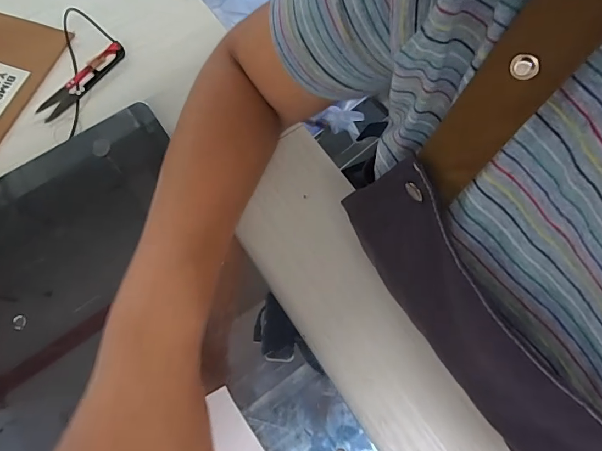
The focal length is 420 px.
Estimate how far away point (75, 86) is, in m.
0.417
